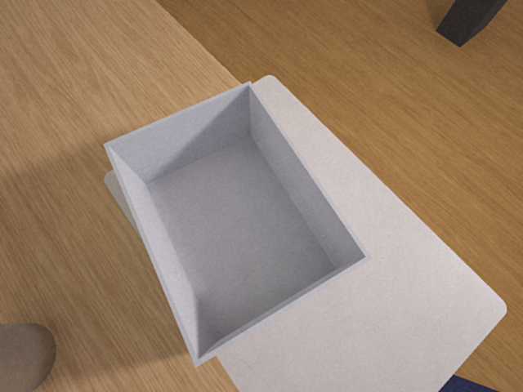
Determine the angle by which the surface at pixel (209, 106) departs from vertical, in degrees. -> 1
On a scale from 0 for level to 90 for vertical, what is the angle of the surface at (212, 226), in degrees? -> 0
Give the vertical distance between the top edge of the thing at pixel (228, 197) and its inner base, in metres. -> 0.122
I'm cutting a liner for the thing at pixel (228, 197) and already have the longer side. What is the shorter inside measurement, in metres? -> 0.194
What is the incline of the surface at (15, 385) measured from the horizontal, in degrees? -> 87
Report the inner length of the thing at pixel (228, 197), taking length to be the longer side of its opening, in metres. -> 0.261
